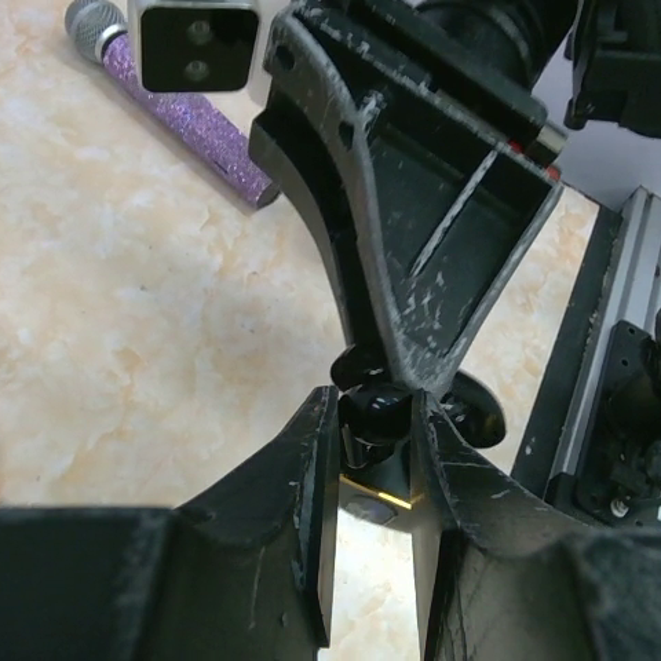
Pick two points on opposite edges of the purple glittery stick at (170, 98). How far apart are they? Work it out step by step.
True size: about 19.2 cm
Edge pixels: (109, 43), (276, 195)
Size in pixels = sqrt((276 - 109)^2 + (195 - 43)^2) = 226 px
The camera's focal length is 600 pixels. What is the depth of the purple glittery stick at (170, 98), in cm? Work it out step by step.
Distance = focal length * true size / size in pixels = 600 * 19.2 / 226 = 51.0 cm
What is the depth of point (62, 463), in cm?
35.6
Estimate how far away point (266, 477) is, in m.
0.092
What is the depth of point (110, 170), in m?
0.474
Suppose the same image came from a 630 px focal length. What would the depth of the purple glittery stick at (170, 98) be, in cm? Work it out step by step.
Distance = focal length * true size / size in pixels = 630 * 19.2 / 226 = 53.5 cm
